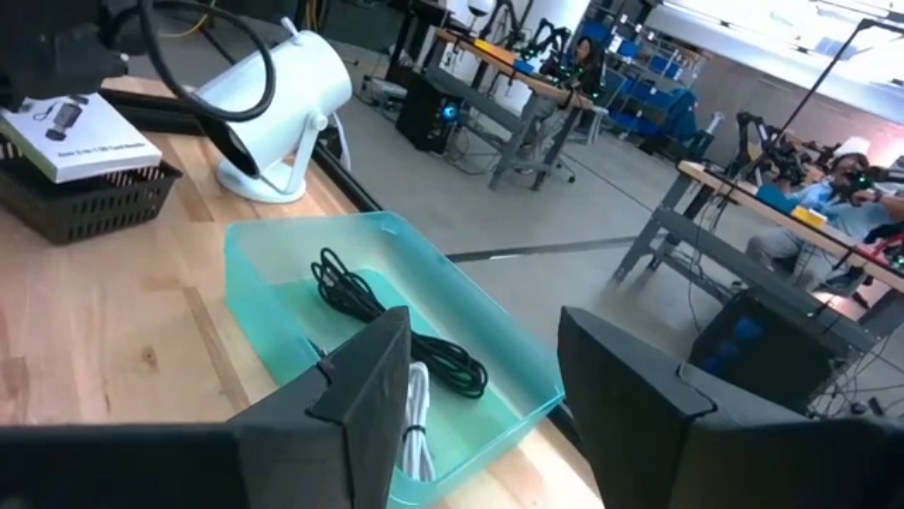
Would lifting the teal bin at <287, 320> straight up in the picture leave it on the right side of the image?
no

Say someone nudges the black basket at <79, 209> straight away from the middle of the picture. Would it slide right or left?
left

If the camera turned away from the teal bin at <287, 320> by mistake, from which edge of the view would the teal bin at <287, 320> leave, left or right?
left

